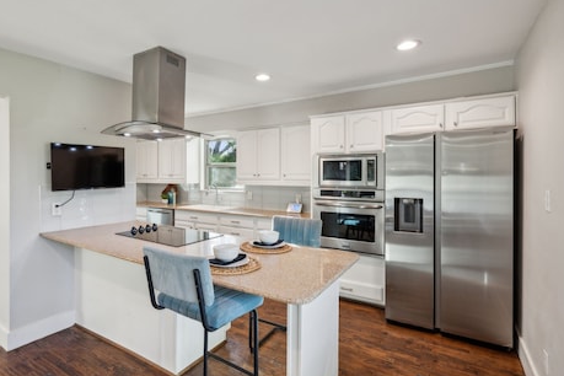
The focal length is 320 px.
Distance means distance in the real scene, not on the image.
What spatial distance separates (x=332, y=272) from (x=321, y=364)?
583 mm

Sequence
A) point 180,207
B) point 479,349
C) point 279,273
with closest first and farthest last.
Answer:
point 279,273 → point 479,349 → point 180,207

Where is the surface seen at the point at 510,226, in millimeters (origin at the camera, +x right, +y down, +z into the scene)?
(1731, 290, 2735)

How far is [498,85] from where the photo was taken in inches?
125

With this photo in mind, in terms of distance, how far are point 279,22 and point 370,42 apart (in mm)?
787

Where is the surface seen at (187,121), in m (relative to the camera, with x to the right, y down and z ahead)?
(-1.63, -1.14, 5.24)

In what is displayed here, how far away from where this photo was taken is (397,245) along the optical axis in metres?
3.17

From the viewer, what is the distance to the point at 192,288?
1458 millimetres

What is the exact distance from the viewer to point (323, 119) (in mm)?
3713

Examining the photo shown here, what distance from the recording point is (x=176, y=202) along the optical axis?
5.35m

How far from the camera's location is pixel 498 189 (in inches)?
109

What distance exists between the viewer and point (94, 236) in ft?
8.15

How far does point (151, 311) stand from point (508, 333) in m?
2.74

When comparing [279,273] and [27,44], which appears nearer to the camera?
[279,273]

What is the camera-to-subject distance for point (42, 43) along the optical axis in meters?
2.20

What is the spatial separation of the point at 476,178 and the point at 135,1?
2.84 m

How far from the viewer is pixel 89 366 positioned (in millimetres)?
2205

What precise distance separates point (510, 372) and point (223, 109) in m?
4.17

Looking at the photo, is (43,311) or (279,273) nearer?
(279,273)

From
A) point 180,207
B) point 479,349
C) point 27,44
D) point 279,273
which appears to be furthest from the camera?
point 180,207

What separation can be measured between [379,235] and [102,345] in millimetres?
2699

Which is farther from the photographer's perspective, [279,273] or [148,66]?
[148,66]

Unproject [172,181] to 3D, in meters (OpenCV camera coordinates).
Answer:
(-1.84, -0.12, 5.12)
